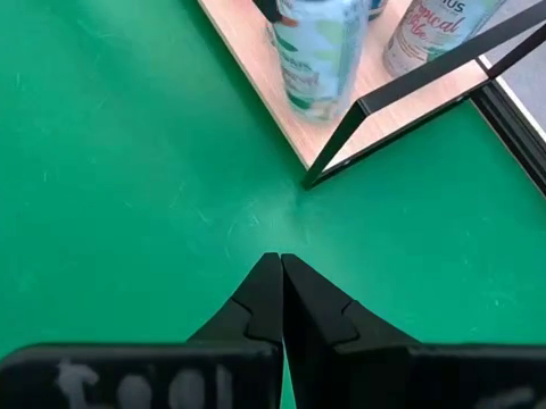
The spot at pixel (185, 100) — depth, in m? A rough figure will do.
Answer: 0.39 meters
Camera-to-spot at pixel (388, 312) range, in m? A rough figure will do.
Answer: 0.36 meters
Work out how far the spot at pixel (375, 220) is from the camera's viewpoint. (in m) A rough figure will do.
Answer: 0.38 meters
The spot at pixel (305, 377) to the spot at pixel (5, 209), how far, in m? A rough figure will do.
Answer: 0.38 meters
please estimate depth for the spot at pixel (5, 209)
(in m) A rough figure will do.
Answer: 0.34 meters
